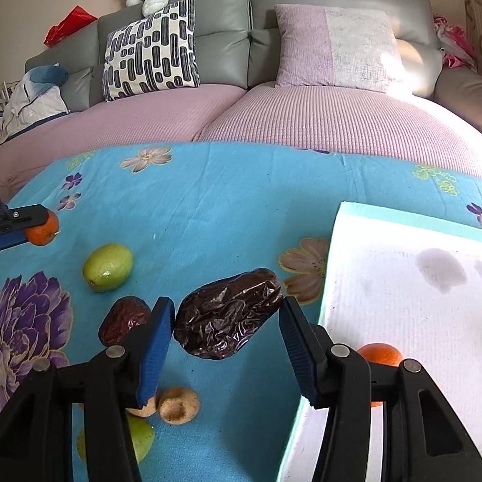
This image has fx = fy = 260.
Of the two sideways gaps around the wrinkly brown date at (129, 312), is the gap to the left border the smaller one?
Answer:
yes
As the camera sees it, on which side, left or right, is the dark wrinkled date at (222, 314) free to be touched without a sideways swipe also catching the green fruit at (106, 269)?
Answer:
right
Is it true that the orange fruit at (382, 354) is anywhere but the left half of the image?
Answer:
yes
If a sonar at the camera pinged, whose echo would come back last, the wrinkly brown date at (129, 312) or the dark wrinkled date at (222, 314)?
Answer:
the wrinkly brown date
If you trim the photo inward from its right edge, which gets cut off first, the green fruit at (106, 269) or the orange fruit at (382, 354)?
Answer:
the orange fruit
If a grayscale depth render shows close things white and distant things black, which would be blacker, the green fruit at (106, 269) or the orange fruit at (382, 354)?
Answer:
the green fruit
